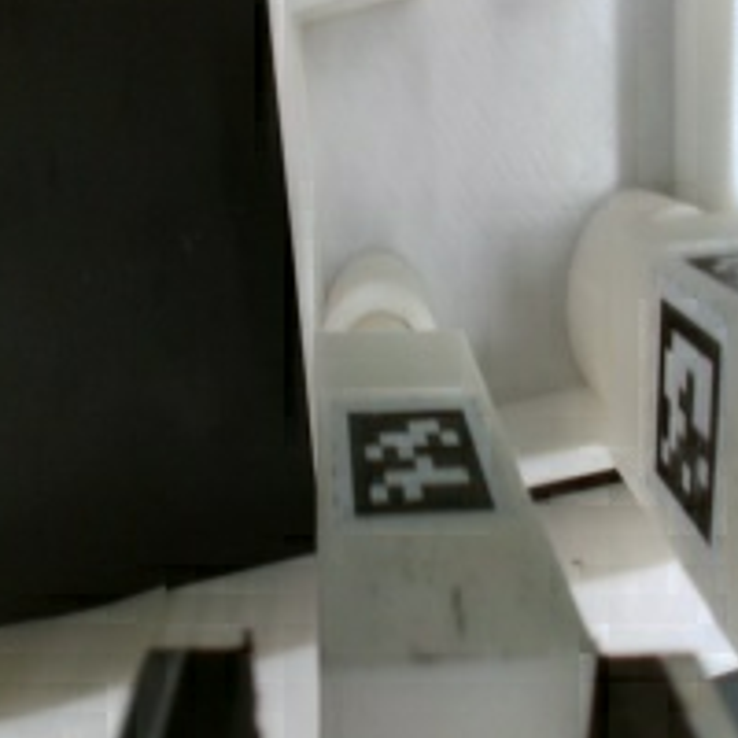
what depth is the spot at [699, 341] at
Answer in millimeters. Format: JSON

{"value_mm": 102}

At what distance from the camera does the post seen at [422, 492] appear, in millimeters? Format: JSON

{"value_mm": 81}

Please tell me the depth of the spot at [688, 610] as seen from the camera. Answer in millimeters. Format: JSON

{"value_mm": 144}

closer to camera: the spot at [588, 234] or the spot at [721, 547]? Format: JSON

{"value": "spot at [721, 547]"}

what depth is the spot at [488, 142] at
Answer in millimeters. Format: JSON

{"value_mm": 156}

